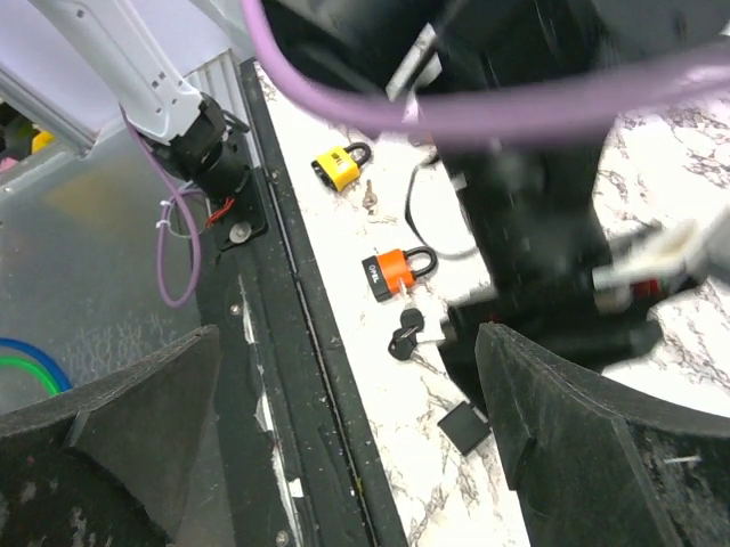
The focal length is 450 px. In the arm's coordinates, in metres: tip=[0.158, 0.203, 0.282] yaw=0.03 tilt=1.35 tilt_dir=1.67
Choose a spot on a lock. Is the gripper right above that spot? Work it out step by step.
Lock: at (338, 168)
Where the gripper would land: (461, 433)
Gap right in the image ≈ -0.109 m
Gap up in the image ≈ 0.296 m
Image right, in the arm's axes = (cos(yaw), sin(yaw)) = (cos(0.03), sin(0.03)) = (1.000, 0.030)
Image up, in the arm's axes = (-sin(yaw), cos(yaw)) = (-0.030, 1.000)
Move = gap right × image right + gap up × image up = -0.109 × (1.000, 0.030) + 0.296 × (-0.030, 1.000) = (-0.118, 0.293) m
Target = tip + move = (0.158, 0.203) + (-0.118, 0.293) = (0.040, 0.496) m
Distance to move = √((-0.118)² + 0.293²) = 0.316 m
Lined up (within 0.02 m)? 0.316 ≥ 0.02, so no
